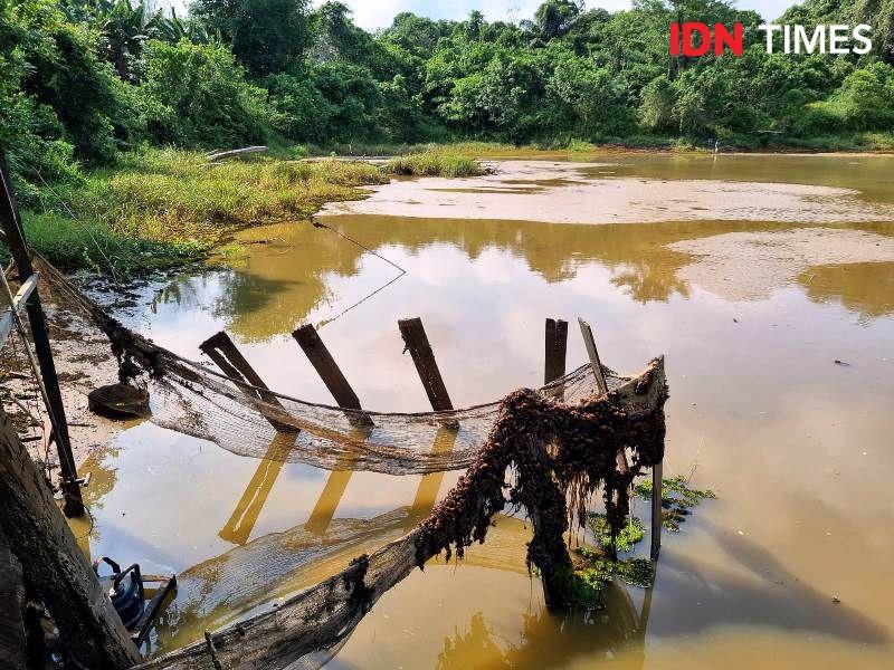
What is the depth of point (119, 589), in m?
3.00
